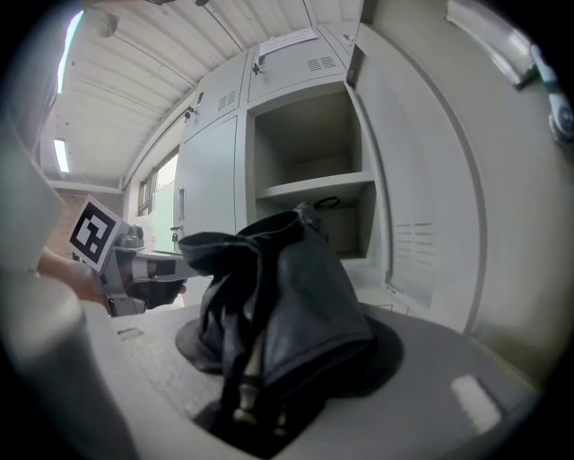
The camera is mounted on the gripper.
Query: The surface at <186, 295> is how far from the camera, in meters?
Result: Roughly 0.353 meters.
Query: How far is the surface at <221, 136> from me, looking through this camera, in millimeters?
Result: Maybe 302 millimeters.
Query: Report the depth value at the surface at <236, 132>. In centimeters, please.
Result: Its depth is about 28.7 centimeters.
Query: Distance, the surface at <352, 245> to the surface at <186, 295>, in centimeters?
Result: Roughly 66.5 centimeters in a straight line.
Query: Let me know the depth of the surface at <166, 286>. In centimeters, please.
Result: It's 15.2 centimeters away.
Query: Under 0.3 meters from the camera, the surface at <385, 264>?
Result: Yes.
